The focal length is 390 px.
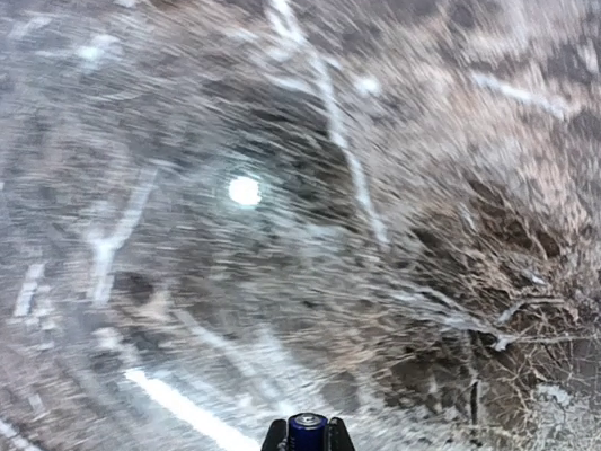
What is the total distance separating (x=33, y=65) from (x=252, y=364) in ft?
0.792

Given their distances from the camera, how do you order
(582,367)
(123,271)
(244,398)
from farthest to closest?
(123,271), (244,398), (582,367)

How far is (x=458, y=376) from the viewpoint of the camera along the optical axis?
4.80 inches

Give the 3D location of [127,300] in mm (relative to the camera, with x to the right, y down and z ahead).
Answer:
(-79, 34, 162)

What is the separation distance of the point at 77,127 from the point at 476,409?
0.231 m

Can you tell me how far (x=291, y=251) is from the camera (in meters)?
0.143

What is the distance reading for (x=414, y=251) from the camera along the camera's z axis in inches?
5.16

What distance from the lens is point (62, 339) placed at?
6.78 inches

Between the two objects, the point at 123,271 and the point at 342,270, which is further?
the point at 123,271

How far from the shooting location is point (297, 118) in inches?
5.84

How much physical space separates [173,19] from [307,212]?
126 millimetres

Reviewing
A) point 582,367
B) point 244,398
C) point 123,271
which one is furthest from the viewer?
point 123,271

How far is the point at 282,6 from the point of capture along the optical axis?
156 mm

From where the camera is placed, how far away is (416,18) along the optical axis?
0.139 meters

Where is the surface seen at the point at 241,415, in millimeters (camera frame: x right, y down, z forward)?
(-24, 76, 142)

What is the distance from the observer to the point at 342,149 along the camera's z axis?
0.466 ft

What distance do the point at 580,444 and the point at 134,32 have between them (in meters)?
0.284

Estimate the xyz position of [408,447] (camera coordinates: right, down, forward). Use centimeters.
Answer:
(4.0, 8.2, 12.3)

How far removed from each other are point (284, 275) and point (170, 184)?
0.065 m

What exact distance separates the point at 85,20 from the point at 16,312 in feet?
0.608

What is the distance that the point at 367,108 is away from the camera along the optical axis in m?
0.141

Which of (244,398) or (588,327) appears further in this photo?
(244,398)

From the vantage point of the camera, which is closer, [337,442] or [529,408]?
[337,442]
